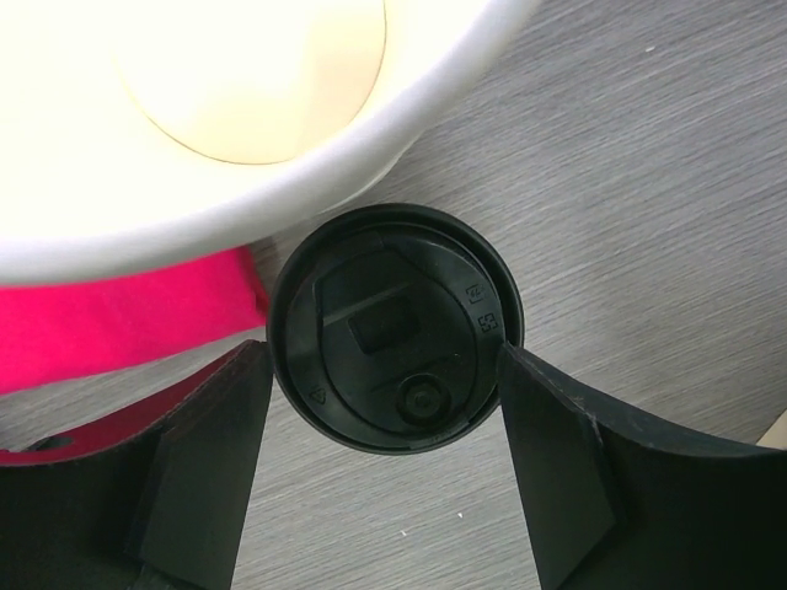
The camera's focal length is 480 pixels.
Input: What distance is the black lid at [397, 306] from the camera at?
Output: Close to 14.9 cm.
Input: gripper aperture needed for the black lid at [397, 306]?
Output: Somewhere near 7.3 cm.
